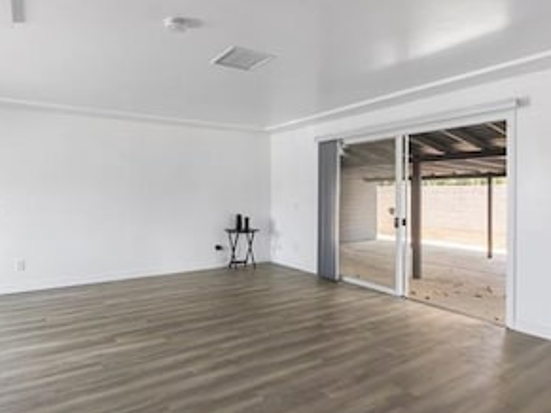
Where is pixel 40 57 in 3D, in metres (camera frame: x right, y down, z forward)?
(-2.03, -1.26, 3.11)

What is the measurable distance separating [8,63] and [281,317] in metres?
3.50

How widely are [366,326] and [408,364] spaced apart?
81cm

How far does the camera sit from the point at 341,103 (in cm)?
494

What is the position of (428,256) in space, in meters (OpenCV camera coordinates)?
(3.03, 1.03, 8.36)

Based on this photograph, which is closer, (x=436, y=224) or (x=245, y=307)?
(x=245, y=307)

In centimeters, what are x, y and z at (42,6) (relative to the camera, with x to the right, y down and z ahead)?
(-146, -123, 226)

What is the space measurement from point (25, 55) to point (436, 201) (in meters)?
9.64

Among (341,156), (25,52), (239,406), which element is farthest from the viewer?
(341,156)

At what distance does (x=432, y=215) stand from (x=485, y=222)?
136 centimetres

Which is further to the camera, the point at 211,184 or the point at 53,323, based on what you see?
the point at 211,184

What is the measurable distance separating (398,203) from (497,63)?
1.81 m

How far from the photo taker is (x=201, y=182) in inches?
251

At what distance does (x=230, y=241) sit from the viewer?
676cm

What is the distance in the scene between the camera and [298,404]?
2.40 metres

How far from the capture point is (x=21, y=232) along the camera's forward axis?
15.4 feet

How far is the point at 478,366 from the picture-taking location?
3076mm

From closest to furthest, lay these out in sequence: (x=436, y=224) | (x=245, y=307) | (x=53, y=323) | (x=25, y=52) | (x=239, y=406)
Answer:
(x=239, y=406), (x=25, y=52), (x=53, y=323), (x=245, y=307), (x=436, y=224)

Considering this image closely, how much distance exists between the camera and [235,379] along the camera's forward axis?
266 cm

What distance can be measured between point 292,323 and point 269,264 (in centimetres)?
314

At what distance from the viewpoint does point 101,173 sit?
17.6ft

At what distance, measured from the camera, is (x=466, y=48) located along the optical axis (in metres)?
3.23
